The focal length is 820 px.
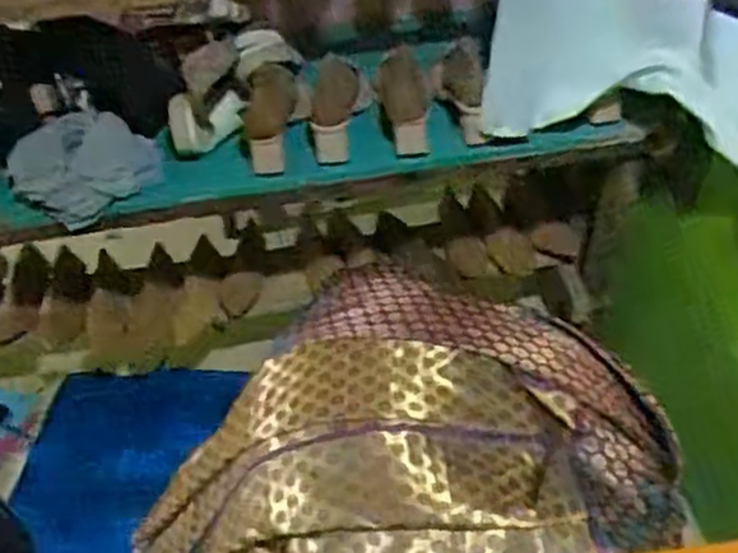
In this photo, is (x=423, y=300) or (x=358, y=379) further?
(x=423, y=300)

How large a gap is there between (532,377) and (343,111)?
1.781 feet

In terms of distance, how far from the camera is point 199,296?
5.319 feet

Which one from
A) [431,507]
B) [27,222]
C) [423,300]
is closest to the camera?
[431,507]

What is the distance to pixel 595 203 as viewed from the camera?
1515 mm

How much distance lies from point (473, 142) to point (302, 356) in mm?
419

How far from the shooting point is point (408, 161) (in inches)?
47.93

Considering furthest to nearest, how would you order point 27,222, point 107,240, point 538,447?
point 107,240 → point 27,222 → point 538,447

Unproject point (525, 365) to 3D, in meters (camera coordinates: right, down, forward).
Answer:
(0.188, 0.106, 0.985)

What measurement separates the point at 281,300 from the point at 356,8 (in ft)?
1.941

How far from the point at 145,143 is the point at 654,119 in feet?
2.519

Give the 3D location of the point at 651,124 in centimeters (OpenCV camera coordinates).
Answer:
(42.8, -23.1, 124.2)

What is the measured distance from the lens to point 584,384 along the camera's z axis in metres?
1.006

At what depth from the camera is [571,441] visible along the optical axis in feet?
3.031

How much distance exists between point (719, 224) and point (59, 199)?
1.082m

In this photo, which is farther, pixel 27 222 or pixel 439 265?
pixel 439 265

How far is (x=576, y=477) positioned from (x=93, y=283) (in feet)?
3.530

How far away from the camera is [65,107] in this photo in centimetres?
125.3

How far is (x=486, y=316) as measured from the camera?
103.9 centimetres

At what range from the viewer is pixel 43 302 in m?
1.632

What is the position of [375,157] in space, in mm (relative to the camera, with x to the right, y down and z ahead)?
(10, -179, 1230)

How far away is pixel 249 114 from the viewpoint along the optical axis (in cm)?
128.8
